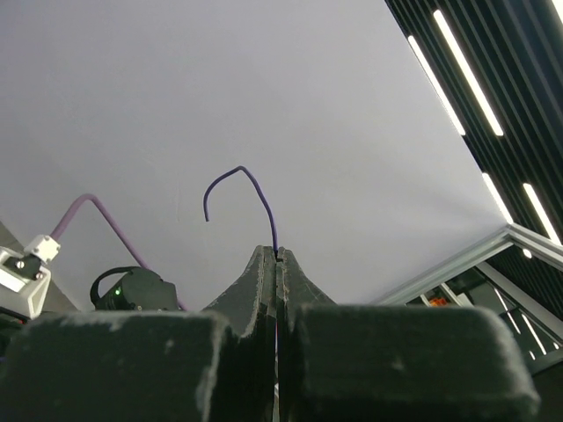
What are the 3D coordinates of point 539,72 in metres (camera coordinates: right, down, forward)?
(1.337, -0.730, 1.775)

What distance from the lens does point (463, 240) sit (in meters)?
0.730

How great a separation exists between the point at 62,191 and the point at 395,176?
0.733 m

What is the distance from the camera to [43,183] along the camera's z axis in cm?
77.1

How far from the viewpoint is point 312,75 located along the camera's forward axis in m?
0.675

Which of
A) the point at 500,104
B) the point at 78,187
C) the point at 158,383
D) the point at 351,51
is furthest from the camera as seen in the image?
the point at 500,104

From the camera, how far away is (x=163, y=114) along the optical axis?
2.357 feet

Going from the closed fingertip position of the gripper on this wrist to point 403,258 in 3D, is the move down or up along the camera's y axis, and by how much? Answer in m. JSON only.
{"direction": "down", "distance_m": 0.082}

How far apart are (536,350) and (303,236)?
4.969m

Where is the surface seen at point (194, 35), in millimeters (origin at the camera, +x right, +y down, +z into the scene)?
(-173, -350, 677)

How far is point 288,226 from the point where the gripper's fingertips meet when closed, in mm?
606

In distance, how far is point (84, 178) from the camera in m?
0.763

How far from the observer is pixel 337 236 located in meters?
0.753

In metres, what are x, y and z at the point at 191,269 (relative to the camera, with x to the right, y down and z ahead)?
(-0.210, 0.131, 0.798)

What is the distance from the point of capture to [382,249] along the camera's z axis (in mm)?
750

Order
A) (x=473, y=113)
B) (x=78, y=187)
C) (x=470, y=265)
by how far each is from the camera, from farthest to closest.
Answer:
1. (x=473, y=113)
2. (x=78, y=187)
3. (x=470, y=265)

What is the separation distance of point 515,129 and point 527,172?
0.388m

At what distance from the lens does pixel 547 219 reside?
2.599 metres

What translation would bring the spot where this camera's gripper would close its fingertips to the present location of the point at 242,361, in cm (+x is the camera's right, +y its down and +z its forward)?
(-0.3, 0.5, -9.7)

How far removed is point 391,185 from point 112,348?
0.726m

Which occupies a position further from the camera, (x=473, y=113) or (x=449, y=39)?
(x=473, y=113)

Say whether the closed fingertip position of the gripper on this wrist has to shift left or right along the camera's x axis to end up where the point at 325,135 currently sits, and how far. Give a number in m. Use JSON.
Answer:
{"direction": "right", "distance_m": 0.090}

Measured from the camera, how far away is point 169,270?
31.56 inches

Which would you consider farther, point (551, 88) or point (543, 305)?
point (543, 305)

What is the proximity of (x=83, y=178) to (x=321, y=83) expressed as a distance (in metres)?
0.556

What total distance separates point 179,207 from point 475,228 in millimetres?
638
